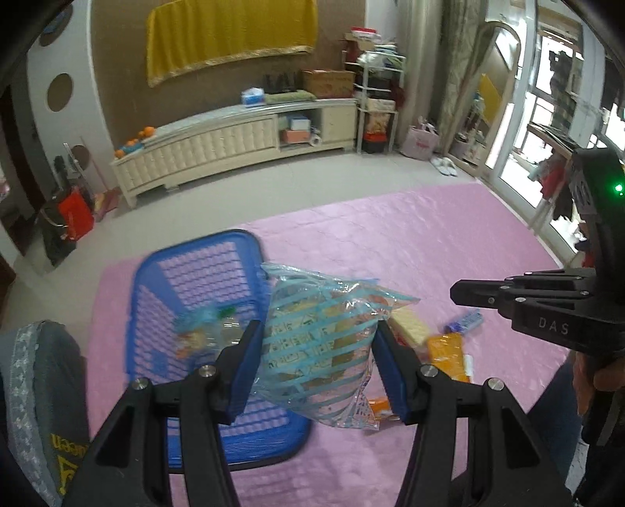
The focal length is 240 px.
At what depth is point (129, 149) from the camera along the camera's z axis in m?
1.001

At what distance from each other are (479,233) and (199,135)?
1422 millimetres

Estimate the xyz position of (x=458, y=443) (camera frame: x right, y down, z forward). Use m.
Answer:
(0.192, 0.246, 0.208)

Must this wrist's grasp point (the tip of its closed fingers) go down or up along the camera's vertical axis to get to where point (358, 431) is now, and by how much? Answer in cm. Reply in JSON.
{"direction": "down", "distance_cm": 17.4}

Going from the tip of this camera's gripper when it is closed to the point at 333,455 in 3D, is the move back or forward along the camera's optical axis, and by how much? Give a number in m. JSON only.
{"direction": "forward", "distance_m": 0.085}

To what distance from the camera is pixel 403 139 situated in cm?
160.8

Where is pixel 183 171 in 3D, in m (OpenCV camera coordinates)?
(-0.824, -0.558, 1.251)

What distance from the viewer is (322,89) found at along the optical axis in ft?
4.145

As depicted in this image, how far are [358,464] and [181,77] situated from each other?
6.226 feet

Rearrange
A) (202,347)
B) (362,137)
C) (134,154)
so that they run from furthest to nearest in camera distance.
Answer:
(362,137)
(134,154)
(202,347)

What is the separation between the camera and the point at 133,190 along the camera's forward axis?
1.160m

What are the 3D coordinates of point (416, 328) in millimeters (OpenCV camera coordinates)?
(141, 95, 306)

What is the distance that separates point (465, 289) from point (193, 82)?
1776 mm

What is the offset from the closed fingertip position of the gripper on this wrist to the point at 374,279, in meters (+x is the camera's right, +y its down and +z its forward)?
(0.096, -0.005, 0.252)

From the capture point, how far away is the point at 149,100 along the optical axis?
103.6 cm

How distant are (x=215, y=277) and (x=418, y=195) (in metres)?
0.506

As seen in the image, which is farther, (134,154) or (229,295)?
(134,154)

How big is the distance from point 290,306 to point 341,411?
0.180 feet

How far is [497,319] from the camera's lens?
330 millimetres

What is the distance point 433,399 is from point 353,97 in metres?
1.763

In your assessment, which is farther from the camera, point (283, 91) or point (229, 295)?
point (283, 91)

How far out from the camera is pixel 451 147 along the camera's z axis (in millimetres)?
1720

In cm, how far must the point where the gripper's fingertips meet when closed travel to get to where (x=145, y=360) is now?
20.6

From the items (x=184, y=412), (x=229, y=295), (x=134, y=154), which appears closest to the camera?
(x=184, y=412)

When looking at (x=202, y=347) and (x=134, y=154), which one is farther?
(x=134, y=154)

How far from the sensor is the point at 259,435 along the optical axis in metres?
0.229

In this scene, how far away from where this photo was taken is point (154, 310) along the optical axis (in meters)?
0.249
